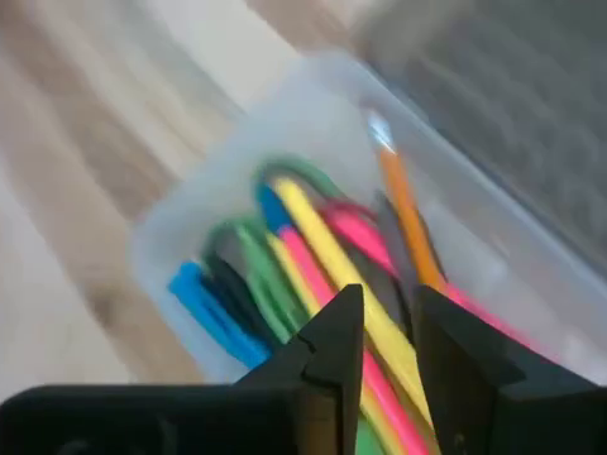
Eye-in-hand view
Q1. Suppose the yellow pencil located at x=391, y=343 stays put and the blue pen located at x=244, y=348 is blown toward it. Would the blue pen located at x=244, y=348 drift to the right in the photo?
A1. Yes

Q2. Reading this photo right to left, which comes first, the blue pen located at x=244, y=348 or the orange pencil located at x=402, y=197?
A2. The orange pencil

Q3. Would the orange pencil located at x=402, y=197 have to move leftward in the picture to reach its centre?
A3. Yes

